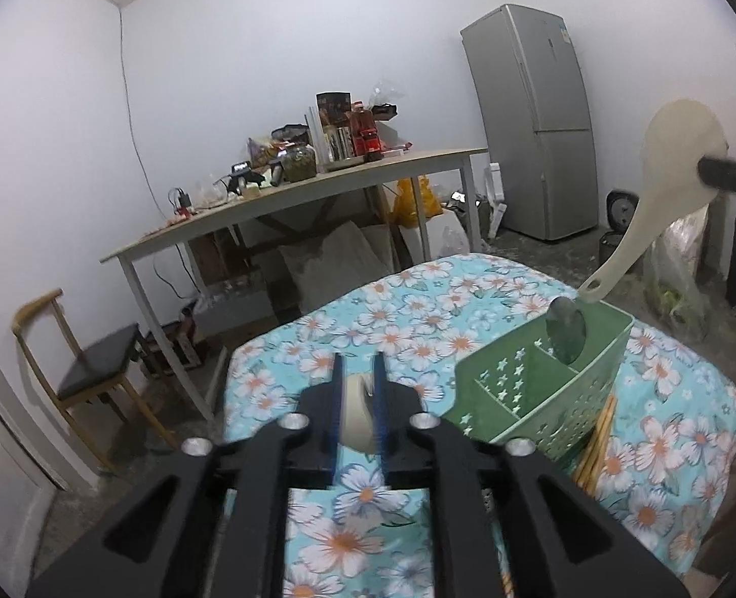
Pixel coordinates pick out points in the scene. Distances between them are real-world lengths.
the spot at (148, 349) → the spot at (108, 181) length: 1.1 metres
the spot at (274, 165) → the spot at (195, 177) length: 1.1 metres
the spot at (225, 34) → the spot at (584, 146) length: 2.7 metres
less depth (the spot at (225, 34) vs the spot at (148, 349)): The spot at (148, 349)
the spot at (108, 181) distance from viewpoint: 1.3 metres
the spot at (474, 270) depth estimate: 0.6 metres
farther target (the spot at (274, 165), the spot at (195, 177)): The spot at (195, 177)
